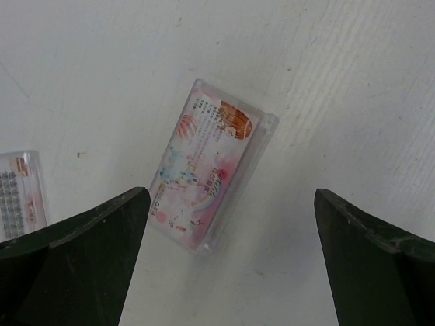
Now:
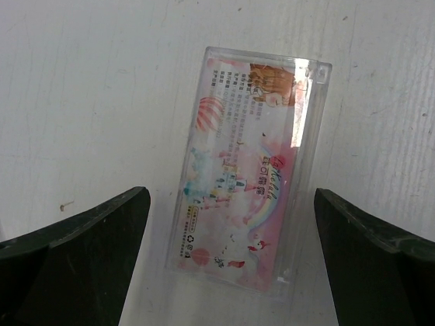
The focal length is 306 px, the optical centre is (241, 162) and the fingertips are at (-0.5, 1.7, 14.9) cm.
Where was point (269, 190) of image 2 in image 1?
[212, 190]
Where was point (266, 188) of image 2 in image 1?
[210, 188]
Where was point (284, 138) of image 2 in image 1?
[230, 160]
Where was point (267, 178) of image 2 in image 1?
[212, 182]
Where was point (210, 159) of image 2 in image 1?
[180, 158]
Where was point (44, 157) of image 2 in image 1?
[71, 117]
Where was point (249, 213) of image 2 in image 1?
[196, 200]
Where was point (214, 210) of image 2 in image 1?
[175, 191]
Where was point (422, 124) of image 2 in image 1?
[322, 162]
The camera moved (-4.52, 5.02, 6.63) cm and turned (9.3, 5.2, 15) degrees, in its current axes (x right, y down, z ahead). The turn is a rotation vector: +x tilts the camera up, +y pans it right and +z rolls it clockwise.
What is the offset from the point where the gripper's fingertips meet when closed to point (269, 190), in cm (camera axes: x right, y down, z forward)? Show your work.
Match in image 1: (212, 190)
Lens distortion: small
Corrected for the turn = (212, 190) rotated by (-9.3, -5.2, -15) degrees = (198, 252)
Disparity in x = 198 − 269 = -71 px
Pixels from centre = 198 − 241 = -43 px
Depth = (focal length × move right − pixels from centre × move ahead) / disparity = (306 × (-4.52) − (-43) × 6.63) / (-71) = (-1383.12 − (-285.09)) / (-71) = -1098.03 / (-71) = 15.5 cm
Right of the camera = (x − centre x) × depth / focal length = (269 − 241) × 15.5 / 306 = 1.4 cm
Down from the camera = (y − centre y) × depth / focal length = (190 − 162) × 15.5 / 306 = 1.4 cm
From the fingertips = (right, down, depth) − fingertips = (1.4, 1.4, 15.5) − (-0.5, 1.7, 14.9) = (1.9, -0.3, 0.6) cm
Between the fingers? maybe
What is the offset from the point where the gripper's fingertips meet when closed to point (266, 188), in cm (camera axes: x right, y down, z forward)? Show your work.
Match in image 1: (210, 188)
Lens distortion: small
Corrected for the turn = (210, 188) rotated by (-9.3, -5.2, -15) degrees = (195, 251)
Disparity in x = 195 − 266 = -71 px
Pixels from centre = 195 − 241 = -46 px
Depth = (focal length × move right − pixels from centre × move ahead) / disparity = (306 × (-4.52) − (-46) × 6.63) / (-71) = (-1383.12 − (-304.98)) / (-71) = -1078.14 / (-71) = 15.2 cm
Right of the camera = (x − centre x) × depth / focal length = (266 − 241) × 15.2 / 306 = 1.2 cm
Down from the camera = (y − centre y) × depth / focal length = (188 − 162) × 15.2 / 306 = 1.3 cm
From the fingertips = (right, down, depth) − fingertips = (1.2, 1.3, 15.2) − (-0.5, 1.7, 14.9) = (1.7, -0.4, 0.3) cm
Between the fingers? yes
